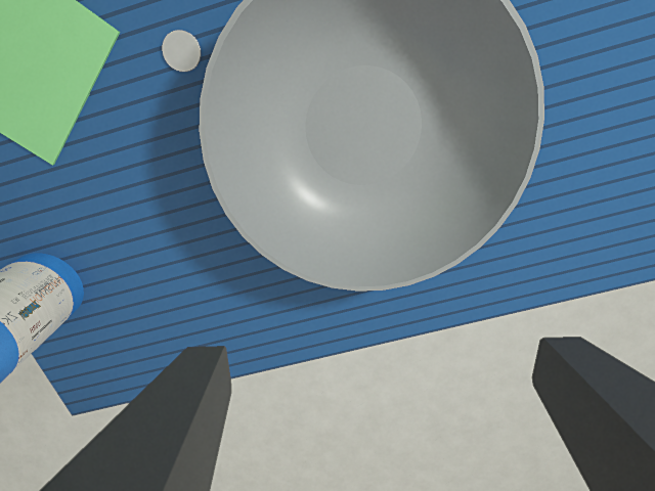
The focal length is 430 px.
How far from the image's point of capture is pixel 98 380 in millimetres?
353

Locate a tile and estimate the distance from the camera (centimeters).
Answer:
(48,70), 26.1 centimeters

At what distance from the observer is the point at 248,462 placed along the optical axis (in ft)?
4.993

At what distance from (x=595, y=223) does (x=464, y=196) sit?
0.362ft

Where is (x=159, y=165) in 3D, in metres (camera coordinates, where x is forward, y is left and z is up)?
(0.286, 0.112, 0.054)

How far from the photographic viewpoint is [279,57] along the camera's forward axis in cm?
24.6

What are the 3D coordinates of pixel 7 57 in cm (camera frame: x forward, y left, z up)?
(25.9, 19.3, 11.3)

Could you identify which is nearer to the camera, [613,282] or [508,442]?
[613,282]

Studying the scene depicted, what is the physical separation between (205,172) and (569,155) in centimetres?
24.3

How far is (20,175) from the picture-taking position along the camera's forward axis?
0.288m

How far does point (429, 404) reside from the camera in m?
1.424

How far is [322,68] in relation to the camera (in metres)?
0.259

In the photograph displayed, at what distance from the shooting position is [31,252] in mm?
310

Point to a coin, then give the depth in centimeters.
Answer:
(181, 50), 25.8 centimeters

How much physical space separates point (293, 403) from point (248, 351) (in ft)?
3.820

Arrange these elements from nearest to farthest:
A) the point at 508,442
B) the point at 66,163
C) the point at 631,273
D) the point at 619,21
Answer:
1. the point at 619,21
2. the point at 66,163
3. the point at 631,273
4. the point at 508,442

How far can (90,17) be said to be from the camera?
0.251 metres

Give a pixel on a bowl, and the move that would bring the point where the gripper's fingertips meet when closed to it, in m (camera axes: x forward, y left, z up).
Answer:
[370,132], offset (0.192, -0.017, 0.095)

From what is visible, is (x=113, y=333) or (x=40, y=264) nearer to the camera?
(x=40, y=264)

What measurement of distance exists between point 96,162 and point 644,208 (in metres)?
0.376
